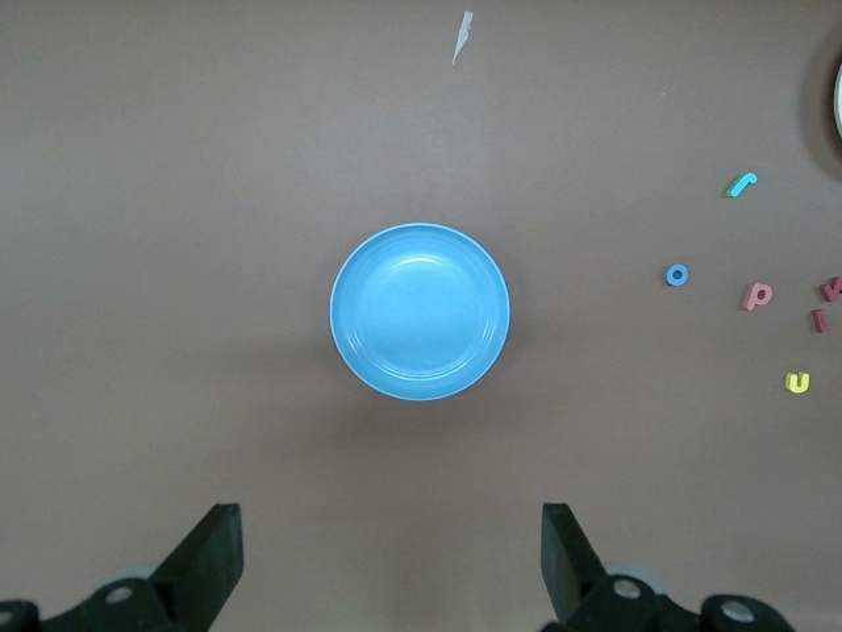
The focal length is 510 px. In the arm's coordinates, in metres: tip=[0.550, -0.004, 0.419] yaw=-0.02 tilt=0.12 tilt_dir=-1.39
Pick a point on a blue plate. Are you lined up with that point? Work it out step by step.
Blue plate: pixel (419, 299)
Spot straight below the gripper: (406, 301)
Gap right in the image ≈ 0.014 m
Gap up in the image ≈ 0.001 m
Image right, in the arm's axes = (cos(yaw), sin(yaw)) = (cos(-0.02), sin(-0.02)) = (1.000, -0.020)
Image up, in the arm's axes = (-sin(yaw), cos(yaw)) = (0.020, 1.000)
Move = gap right * image right + gap up * image up = 0.014 * (1.000, -0.020) + 0.001 * (0.020, 1.000) = (0.014, 0.001) m
Goal = tip + move = (0.550, -0.004) + (0.014, 0.001) = (0.564, -0.003) m
Distance to move = sqrt(0.014^2 + 0.001^2) = 0.014 m
Lined up (within 0.02 m)? 0.014 < 0.02, so yes
